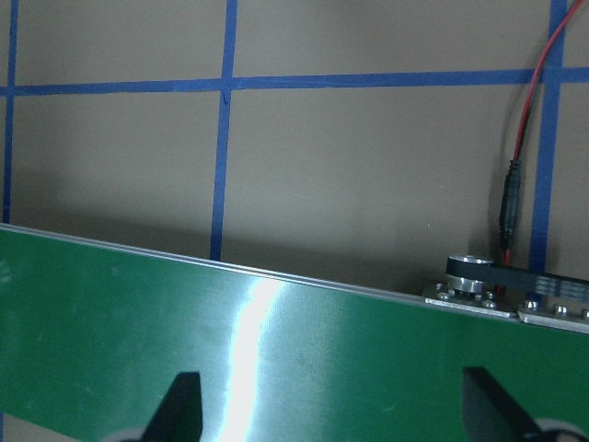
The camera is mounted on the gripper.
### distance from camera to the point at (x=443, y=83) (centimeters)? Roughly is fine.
31 centimetres

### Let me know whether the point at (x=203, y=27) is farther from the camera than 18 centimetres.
yes

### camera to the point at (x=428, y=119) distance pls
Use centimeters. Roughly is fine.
31 centimetres

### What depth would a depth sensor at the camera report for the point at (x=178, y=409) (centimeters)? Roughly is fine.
12 centimetres

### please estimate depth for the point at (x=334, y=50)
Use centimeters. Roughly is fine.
33 centimetres

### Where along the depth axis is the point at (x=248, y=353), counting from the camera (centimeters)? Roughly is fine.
29 centimetres

